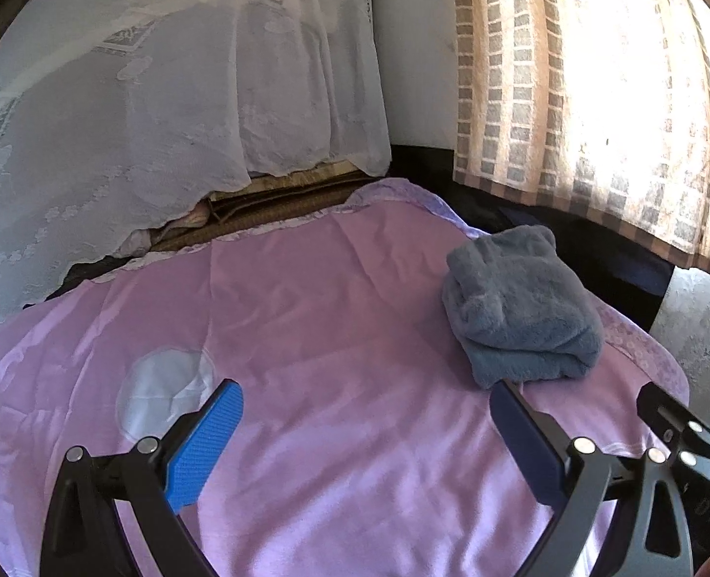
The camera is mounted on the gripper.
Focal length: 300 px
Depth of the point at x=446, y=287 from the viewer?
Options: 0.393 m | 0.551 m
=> 0.393 m
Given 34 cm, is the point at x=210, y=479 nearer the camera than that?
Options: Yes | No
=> Yes
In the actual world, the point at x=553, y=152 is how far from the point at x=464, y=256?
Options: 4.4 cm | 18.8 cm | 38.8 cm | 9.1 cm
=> 38.8 cm
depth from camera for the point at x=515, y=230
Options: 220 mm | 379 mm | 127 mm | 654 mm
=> 379 mm
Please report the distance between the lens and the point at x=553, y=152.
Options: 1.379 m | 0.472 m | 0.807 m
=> 0.472 m
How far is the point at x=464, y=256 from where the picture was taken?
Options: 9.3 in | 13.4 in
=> 13.4 in
